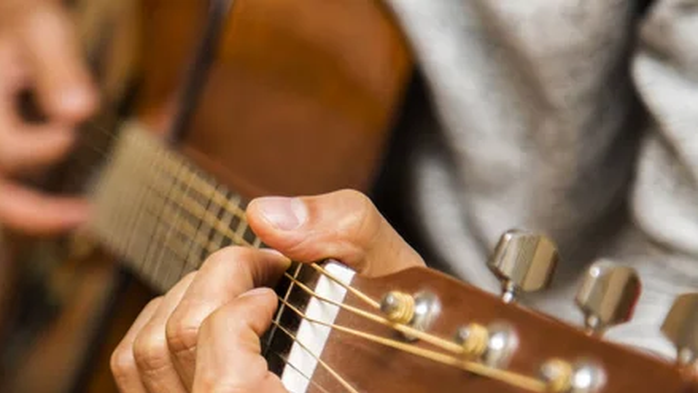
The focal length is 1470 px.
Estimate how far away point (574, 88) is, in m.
0.54
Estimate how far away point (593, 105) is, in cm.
54.6
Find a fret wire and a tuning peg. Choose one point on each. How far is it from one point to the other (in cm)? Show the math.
Fret wire: at (147, 209), depth ≈ 62.6 cm
Tuning peg: at (608, 295), depth ≈ 38.3 cm
Offset across the image ≈ 13.9 cm
Depth offset = 62.6 - 38.3 = 24.3 cm
Total distance = sqrt(offset across the image^2 + depth offset^2) = sqrt(13.9^2 + 24.3^2) = 28.0 cm
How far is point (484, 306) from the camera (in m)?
0.40
